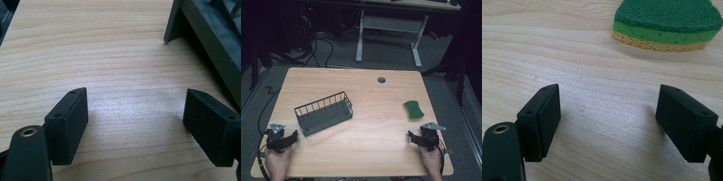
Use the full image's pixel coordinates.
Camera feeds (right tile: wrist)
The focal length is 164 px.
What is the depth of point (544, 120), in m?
0.07
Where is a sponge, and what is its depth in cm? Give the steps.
Pixel: (666, 24)
Edges: (613, 25), (722, 25)
Apparent size = 722 - 613 = 109 px
Real size ≈ 7.7 cm
Distance from the camera = focal length · real size / apparent size = 164 · 7.7 / 109 = 11.6 cm
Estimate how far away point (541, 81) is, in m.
0.12
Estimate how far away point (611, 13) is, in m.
0.16
